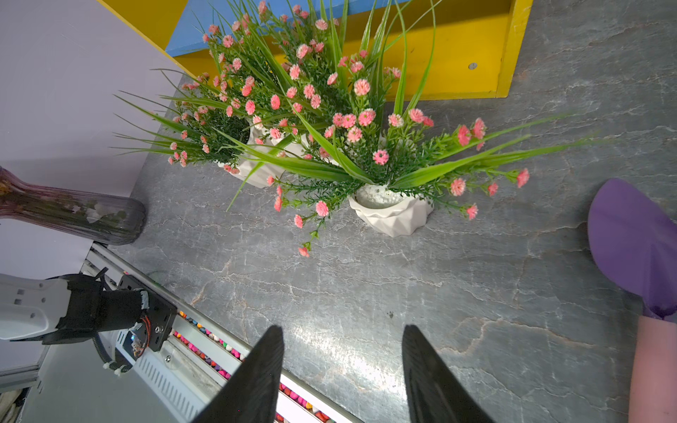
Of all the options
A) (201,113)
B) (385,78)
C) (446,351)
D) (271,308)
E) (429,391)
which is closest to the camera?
(429,391)

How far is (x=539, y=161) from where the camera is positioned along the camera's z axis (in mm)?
250

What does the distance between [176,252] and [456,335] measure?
1.611 feet

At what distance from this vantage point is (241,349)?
0.343 meters

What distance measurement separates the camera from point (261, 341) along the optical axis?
0.277 ft

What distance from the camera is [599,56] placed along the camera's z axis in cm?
25.2

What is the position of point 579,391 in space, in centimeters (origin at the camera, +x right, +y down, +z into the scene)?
(19.7, 14.3, 19.5)

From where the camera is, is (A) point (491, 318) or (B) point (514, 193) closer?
(A) point (491, 318)

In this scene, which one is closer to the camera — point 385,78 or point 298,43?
point 385,78

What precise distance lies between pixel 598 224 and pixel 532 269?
0.061 meters

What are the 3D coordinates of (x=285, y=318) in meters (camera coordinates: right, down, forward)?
(-0.074, 0.144, 0.324)

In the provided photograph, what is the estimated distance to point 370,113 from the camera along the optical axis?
0.529 feet

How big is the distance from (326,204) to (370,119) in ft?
0.202

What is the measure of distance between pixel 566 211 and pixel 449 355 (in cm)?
17.4

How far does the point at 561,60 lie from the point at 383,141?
0.841 feet

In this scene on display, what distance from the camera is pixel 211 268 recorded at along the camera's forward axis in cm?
40.9

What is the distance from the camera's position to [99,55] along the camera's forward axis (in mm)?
549

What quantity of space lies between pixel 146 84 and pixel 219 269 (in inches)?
21.62

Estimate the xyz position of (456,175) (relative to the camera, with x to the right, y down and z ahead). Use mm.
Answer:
(75, -18, 153)

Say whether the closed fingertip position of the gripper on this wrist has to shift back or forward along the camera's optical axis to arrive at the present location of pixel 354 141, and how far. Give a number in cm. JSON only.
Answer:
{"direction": "forward", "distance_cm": 5.9}

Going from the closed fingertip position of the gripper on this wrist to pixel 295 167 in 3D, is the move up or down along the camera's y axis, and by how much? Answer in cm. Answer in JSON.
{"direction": "up", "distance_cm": 7.6}

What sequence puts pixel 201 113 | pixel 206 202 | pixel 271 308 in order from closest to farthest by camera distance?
1. pixel 201 113
2. pixel 271 308
3. pixel 206 202

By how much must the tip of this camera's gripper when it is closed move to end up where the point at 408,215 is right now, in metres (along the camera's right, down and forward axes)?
(0.066, -0.041, 0.136)

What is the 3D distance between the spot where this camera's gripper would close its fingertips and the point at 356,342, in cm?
20.8

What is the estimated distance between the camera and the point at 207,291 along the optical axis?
1.311 feet

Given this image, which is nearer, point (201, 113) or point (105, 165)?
point (201, 113)

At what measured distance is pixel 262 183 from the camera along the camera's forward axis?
1.312ft
